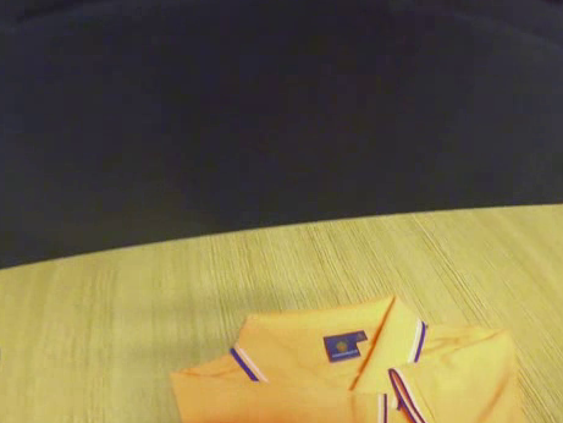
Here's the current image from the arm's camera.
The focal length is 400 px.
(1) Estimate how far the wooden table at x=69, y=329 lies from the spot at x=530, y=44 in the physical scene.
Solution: Going straight from the spot at x=530, y=44 to the wooden table at x=69, y=329 covers 0.595 m.
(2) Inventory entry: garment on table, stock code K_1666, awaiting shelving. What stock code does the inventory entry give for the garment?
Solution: K_1666
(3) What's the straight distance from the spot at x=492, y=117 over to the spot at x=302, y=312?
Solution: The direct distance between the spot at x=492, y=117 and the spot at x=302, y=312 works out to 0.331 m.
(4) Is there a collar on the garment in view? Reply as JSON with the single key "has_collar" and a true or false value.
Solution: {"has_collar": true}
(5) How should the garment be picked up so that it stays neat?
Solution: Gently, supporting it from underneath
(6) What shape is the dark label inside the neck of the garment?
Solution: Roughly rectangular
